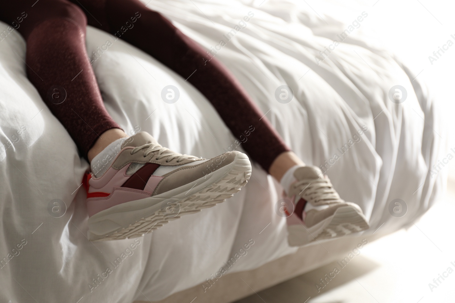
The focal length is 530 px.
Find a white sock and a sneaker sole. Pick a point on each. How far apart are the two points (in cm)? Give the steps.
White sock: pixel (106, 157), depth ≈ 82.8 cm
Sneaker sole: pixel (159, 206), depth ≈ 76.2 cm
Gap in the image plane ≈ 11.6 cm
Depth gap = 82.8 − 76.2 = 6.6 cm
Total distance = √(gap in the image plane² + depth gap²) = √(11.6² + 6.6²) = 13.3 cm
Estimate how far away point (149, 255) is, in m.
0.89
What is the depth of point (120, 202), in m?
0.80
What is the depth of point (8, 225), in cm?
75.7
